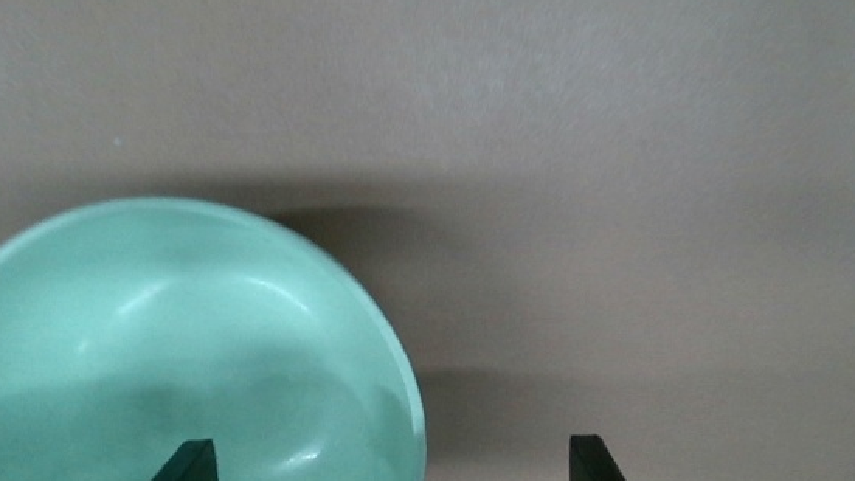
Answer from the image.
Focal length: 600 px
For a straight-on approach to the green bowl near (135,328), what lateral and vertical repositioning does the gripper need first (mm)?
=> 87 mm to the left, 23 mm up
